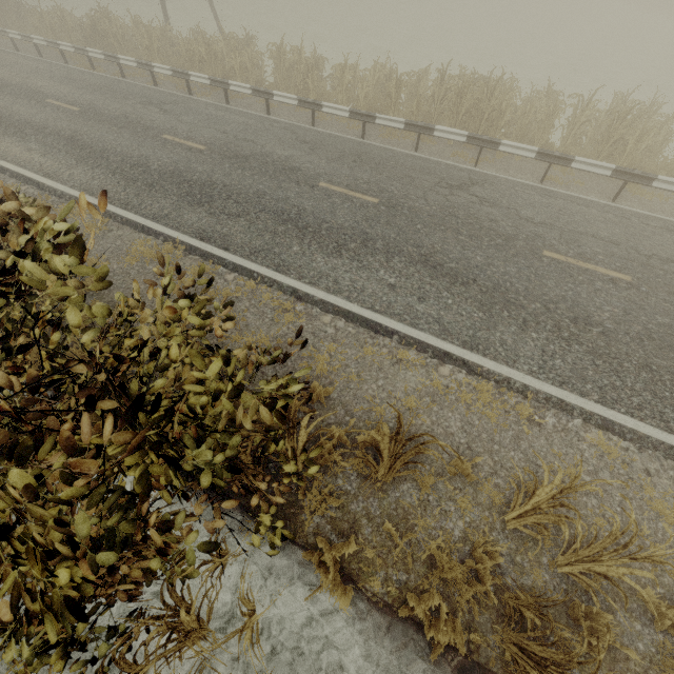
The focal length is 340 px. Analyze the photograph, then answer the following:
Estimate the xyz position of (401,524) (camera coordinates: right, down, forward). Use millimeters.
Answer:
(828, 2403, 4309)

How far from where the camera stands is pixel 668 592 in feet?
13.0

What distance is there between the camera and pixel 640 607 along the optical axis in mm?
3854

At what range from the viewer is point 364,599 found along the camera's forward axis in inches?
158

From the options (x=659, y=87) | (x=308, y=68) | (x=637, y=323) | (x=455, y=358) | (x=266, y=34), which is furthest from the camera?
(x=266, y=34)

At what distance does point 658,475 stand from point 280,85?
17.7 meters

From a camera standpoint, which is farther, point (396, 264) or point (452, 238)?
point (452, 238)

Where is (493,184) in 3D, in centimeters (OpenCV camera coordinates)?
(451, -439, 971)

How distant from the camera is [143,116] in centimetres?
1186

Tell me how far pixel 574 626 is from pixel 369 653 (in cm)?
230

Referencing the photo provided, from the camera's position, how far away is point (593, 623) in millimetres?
3541

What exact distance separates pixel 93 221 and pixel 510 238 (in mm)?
10006

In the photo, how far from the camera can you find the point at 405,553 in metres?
4.14

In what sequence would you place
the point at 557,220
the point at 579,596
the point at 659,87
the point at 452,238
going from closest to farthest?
the point at 579,596 → the point at 452,238 → the point at 557,220 → the point at 659,87

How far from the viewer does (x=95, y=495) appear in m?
2.17

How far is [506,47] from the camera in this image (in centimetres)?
2586

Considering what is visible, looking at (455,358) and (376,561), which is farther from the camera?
(455,358)

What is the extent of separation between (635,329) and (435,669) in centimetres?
637

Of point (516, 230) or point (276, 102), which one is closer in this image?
point (516, 230)

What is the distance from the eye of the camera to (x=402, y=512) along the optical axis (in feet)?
14.4

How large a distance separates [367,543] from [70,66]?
22.9 m
